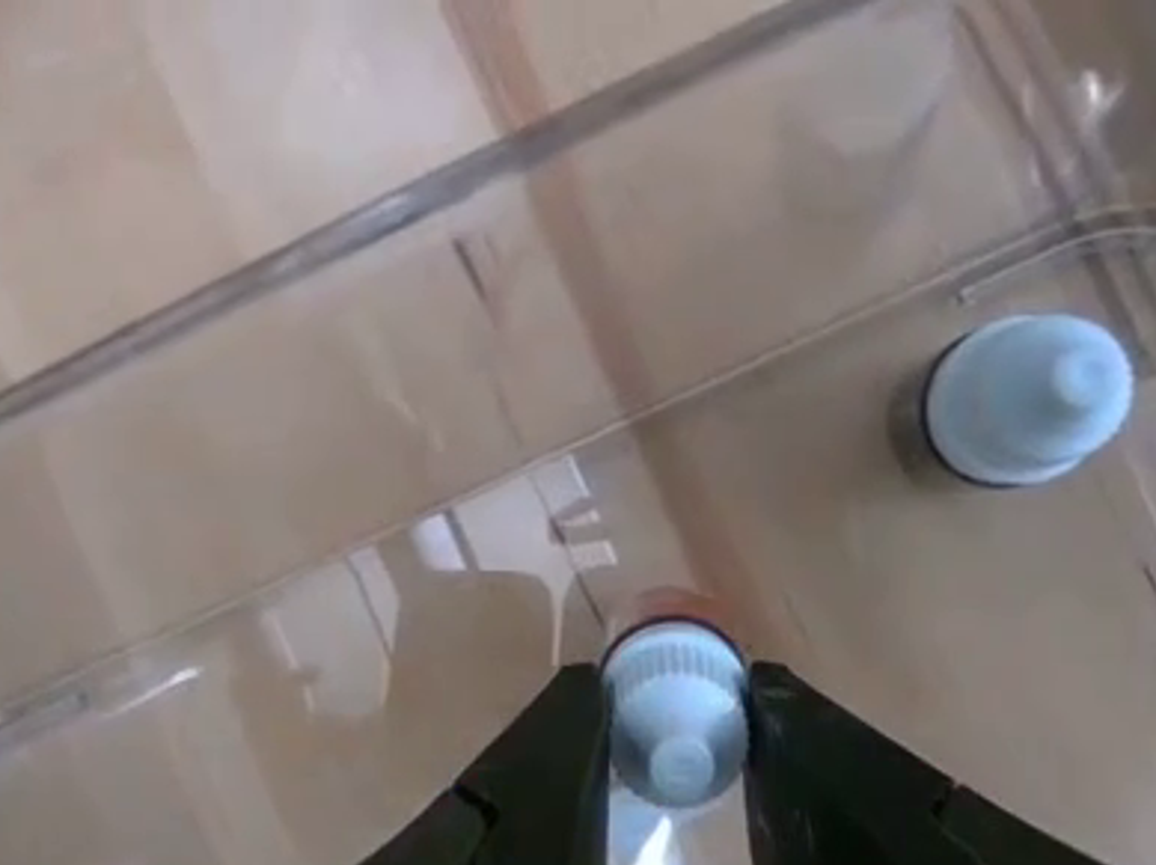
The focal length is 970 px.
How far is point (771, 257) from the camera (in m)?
0.137
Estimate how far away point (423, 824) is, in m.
0.069
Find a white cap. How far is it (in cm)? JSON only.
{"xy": [1032, 384], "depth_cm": 8.9}
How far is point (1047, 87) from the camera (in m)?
0.130
